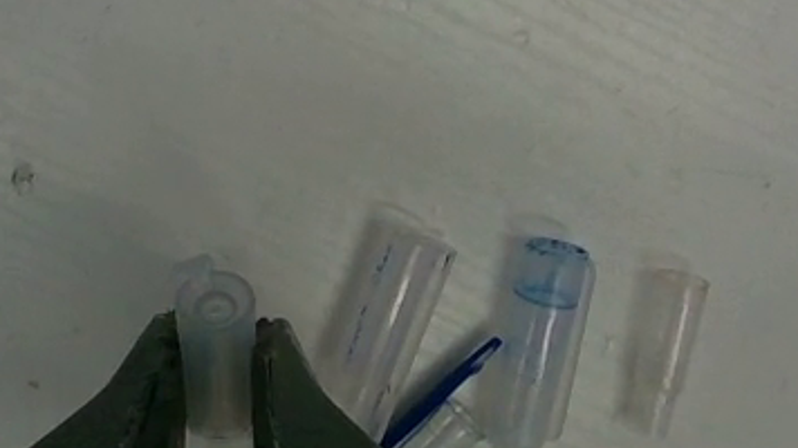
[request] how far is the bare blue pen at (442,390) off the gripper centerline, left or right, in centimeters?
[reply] 4 right
